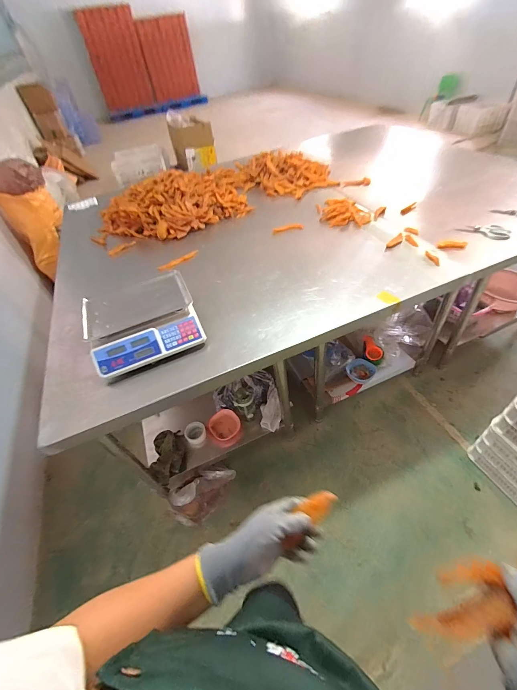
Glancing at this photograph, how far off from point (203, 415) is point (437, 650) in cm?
117.8

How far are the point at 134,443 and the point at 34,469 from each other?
45.2 centimetres

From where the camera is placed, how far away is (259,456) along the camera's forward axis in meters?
1.522

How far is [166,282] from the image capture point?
3.445 ft

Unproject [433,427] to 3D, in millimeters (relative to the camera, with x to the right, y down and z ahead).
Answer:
(860, 403, 1463)

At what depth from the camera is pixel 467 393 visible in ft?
5.254

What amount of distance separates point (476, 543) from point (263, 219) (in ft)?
5.414

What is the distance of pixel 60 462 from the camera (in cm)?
151.1

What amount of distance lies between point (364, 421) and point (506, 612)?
124.9 cm

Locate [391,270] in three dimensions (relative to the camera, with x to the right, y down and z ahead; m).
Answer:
(0.504, -0.283, 1.129)

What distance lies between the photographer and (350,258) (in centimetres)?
119.9

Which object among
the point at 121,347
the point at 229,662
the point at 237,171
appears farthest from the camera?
the point at 237,171

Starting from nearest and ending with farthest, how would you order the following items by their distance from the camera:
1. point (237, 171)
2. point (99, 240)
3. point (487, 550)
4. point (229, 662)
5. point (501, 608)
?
1. point (229, 662)
2. point (501, 608)
3. point (487, 550)
4. point (99, 240)
5. point (237, 171)

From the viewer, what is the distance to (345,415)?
159.2cm

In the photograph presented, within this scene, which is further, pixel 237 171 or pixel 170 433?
pixel 237 171

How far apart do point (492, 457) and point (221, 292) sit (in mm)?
1316

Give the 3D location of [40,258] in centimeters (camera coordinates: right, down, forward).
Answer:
(-158.6, -63.4, 226.0)

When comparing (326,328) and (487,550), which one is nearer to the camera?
(326,328)

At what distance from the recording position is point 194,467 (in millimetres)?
1338

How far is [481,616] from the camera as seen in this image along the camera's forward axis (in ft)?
1.167

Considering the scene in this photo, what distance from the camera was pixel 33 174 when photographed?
2.080 m

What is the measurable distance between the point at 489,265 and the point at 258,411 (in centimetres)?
109.2
